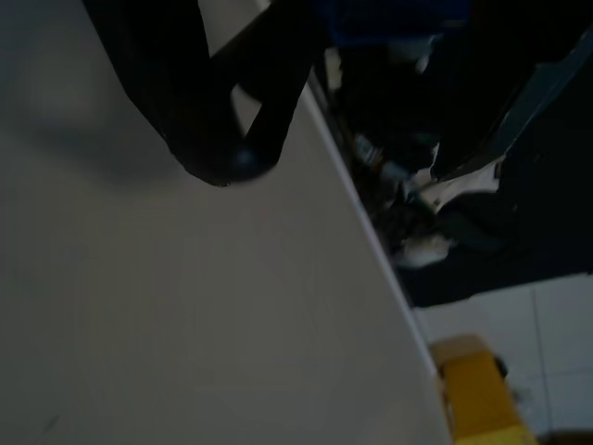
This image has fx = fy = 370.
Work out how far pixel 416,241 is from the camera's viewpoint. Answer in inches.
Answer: That's 32.8 in.
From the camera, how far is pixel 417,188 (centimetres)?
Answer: About 76.6 cm.
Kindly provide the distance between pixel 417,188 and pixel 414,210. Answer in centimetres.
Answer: Roughly 5.0 cm.
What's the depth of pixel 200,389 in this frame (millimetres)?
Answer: 210 mm or so.
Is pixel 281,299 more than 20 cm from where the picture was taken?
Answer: yes
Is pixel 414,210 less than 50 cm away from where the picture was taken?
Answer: no
